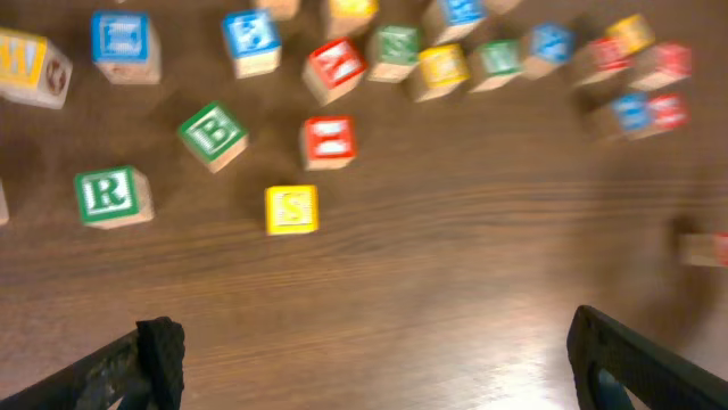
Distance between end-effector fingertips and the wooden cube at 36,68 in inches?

around 9.9 in

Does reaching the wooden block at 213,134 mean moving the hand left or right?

left

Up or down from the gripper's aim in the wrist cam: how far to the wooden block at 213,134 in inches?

up 0.4 in

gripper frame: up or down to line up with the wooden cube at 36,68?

up

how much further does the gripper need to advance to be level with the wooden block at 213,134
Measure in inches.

around 6.3 in

